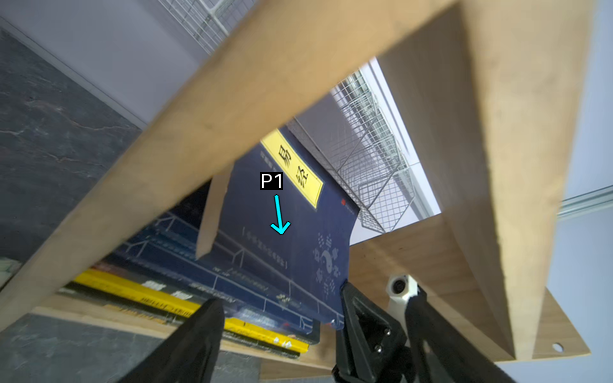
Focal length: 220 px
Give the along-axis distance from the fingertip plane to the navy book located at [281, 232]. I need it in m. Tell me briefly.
Estimated 0.082 m.

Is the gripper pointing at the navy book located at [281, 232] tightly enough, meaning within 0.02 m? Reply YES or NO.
NO.

